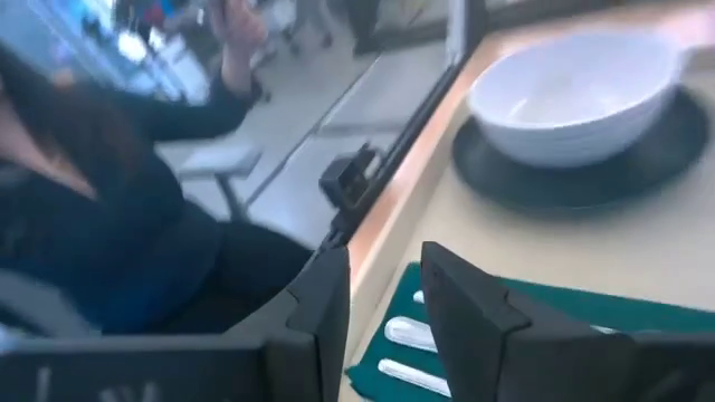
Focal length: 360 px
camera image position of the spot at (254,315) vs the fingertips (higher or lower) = Lower
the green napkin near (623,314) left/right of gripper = Right
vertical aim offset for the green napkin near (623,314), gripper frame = Down: 9 centimetres
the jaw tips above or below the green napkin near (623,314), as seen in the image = Above
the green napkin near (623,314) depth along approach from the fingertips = 9 centimetres
